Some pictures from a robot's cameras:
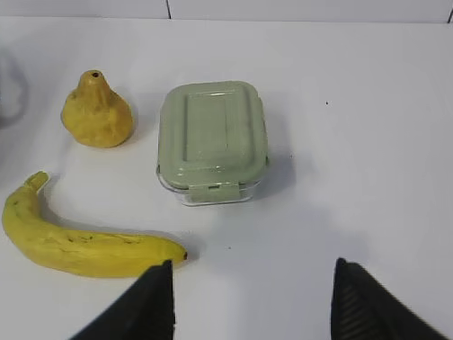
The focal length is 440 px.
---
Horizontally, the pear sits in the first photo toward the left.
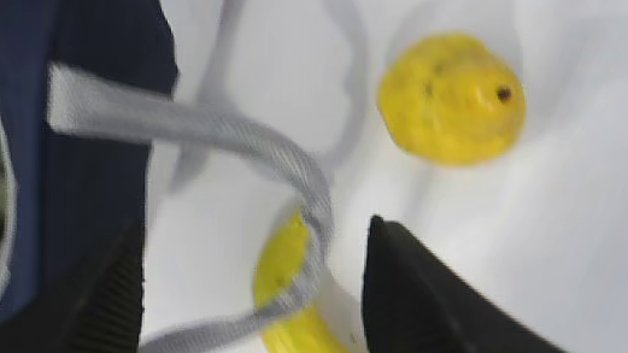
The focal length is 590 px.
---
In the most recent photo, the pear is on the right.
